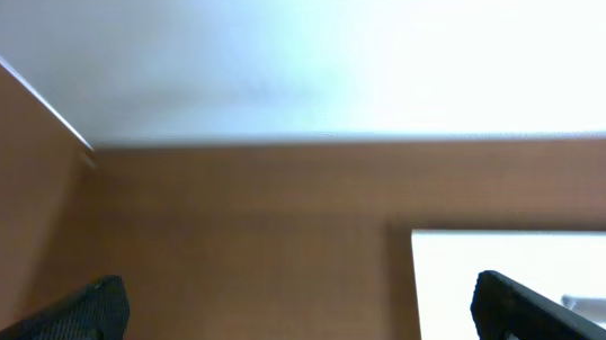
Find the distance between point (333, 43) and the camera.
Options: 27.0 centimetres | 50.2 centimetres
-> 50.2 centimetres
am i right that point (312, 287) is further from camera than point (302, 152)
Options: No | Yes
-> No
Depth to point (5, 142), please.
Options: 32.3 centimetres | 58.3 centimetres | 17.9 centimetres | 105.2 centimetres
-> 58.3 centimetres
What is the depth value of point (557, 203)?
Options: 58.0 centimetres | 120.2 centimetres
-> 58.0 centimetres
